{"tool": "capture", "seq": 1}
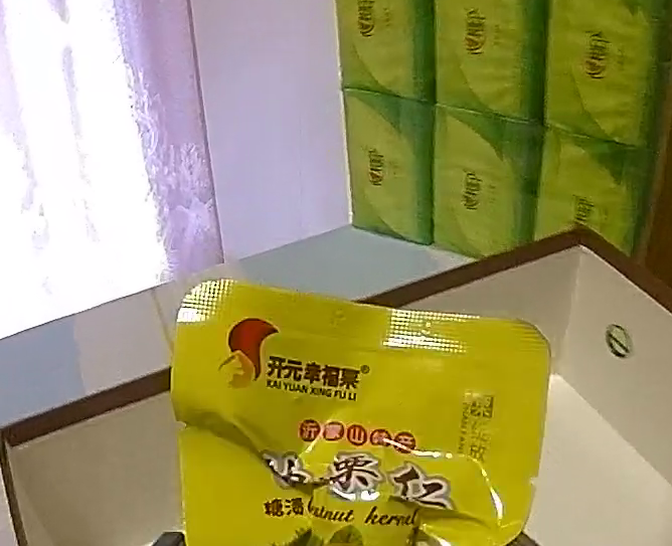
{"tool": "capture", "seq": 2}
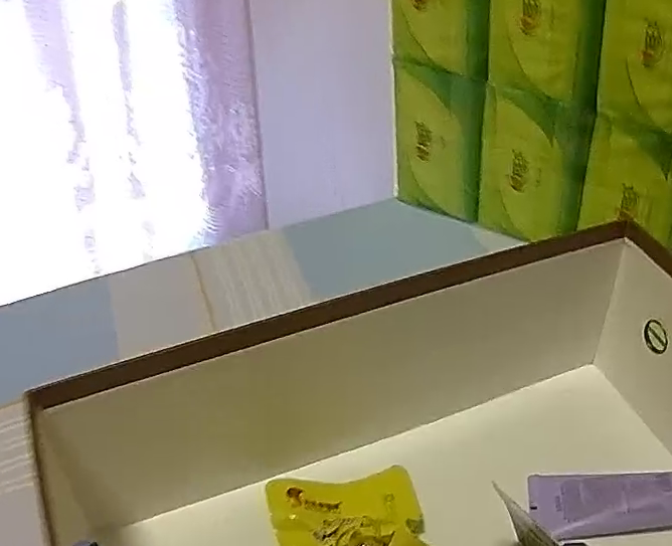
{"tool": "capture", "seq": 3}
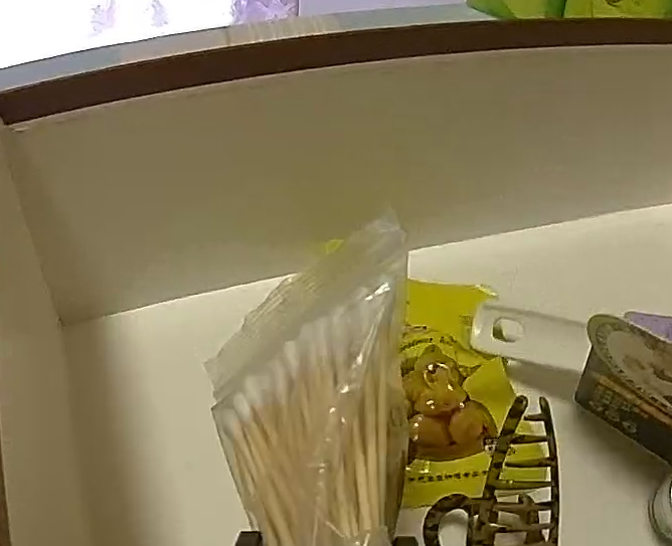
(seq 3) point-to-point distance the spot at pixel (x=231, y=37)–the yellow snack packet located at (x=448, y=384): 30.2 cm
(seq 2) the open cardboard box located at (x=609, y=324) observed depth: 45.6 cm
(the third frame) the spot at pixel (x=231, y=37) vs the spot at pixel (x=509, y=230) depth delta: 12.2 cm
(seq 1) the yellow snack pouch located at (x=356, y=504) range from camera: 14.4 cm
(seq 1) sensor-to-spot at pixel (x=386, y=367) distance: 15.2 cm
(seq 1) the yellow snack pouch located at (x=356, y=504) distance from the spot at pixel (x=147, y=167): 135.1 cm
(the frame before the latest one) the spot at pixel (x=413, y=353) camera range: 40.1 cm
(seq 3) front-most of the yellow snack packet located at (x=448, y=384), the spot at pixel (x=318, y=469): the spot at pixel (x=318, y=469)
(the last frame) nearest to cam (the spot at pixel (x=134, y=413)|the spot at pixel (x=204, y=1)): the spot at pixel (x=134, y=413)
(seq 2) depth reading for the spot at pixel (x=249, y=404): 37.4 cm
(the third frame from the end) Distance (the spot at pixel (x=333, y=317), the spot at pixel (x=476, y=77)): 41.4 cm
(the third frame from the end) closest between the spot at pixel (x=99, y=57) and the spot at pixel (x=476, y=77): the spot at pixel (x=476, y=77)
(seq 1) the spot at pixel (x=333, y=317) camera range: 15.5 cm
